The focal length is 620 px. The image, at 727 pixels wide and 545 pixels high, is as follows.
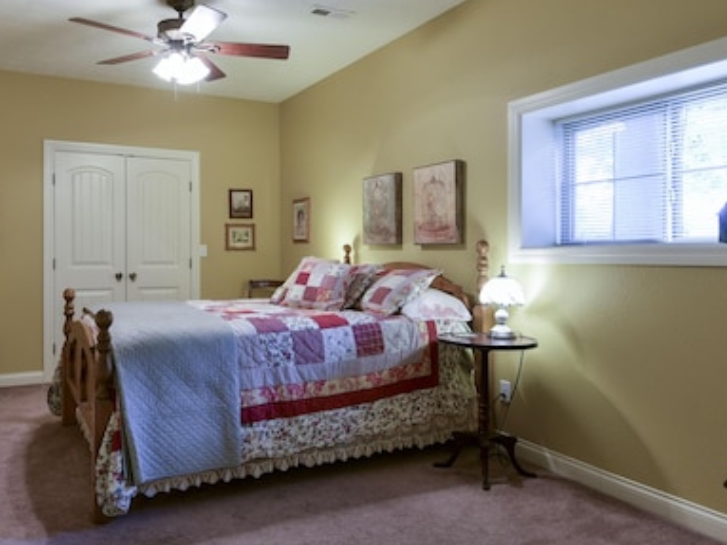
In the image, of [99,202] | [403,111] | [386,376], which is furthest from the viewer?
[99,202]

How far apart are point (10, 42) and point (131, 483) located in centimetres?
348

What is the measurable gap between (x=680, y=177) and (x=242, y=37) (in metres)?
2.96

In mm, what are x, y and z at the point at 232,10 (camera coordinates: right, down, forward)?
(-834, -1649, 3853)

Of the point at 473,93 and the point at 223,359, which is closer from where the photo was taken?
the point at 223,359

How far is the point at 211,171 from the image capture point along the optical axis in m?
5.88

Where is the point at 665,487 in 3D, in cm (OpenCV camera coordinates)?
(130, 93, 277)

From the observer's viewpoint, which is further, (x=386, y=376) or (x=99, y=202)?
(x=99, y=202)

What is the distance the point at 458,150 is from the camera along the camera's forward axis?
12.7 ft

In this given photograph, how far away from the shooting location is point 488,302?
11.3 ft

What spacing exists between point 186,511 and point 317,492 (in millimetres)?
624

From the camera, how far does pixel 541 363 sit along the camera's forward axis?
3.38 meters

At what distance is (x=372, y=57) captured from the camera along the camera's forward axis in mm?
4724

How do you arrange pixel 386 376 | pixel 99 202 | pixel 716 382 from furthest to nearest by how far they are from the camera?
pixel 99 202
pixel 386 376
pixel 716 382

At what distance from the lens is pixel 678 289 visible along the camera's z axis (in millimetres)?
2721

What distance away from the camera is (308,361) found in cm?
309

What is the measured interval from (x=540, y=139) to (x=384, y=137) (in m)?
1.41

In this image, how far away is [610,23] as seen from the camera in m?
3.00

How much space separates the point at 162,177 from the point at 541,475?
4.15 meters

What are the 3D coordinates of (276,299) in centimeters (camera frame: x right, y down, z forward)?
(-63, 19, 435)

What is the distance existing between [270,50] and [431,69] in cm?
112

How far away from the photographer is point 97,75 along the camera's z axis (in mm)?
5127

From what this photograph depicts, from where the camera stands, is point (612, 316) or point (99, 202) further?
point (99, 202)
